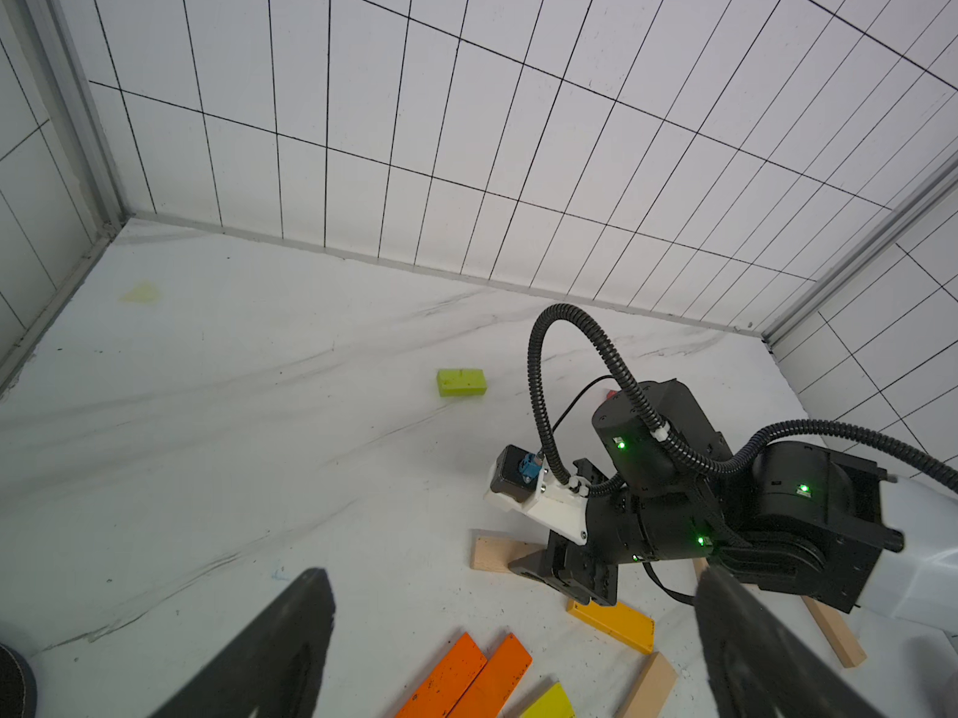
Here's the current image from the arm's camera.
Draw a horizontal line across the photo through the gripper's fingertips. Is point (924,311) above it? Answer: Yes.
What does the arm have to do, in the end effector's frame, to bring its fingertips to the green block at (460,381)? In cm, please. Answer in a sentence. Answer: Measured from the fingertips in the gripper's own frame, the green block at (460,381) lies 5.5 centimetres to the left, 17.6 centimetres down and 38.5 centimetres forward.
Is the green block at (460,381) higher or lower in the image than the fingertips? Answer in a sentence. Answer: The green block at (460,381) is higher in the image.
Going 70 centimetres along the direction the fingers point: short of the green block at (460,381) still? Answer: no
